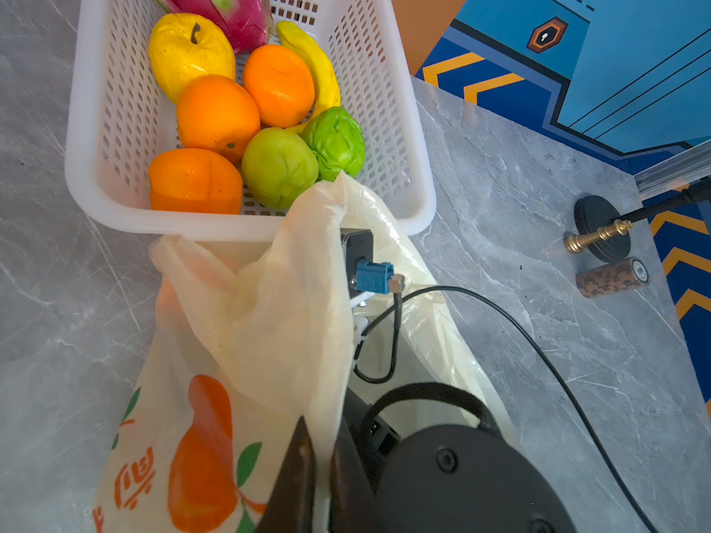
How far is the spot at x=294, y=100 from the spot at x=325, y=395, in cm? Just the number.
29.3
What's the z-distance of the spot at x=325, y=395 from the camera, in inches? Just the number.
3.5
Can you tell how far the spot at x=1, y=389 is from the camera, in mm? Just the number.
186
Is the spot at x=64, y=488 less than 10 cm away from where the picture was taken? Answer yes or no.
no
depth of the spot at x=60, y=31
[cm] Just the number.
26.4
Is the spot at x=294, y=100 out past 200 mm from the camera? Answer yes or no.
yes
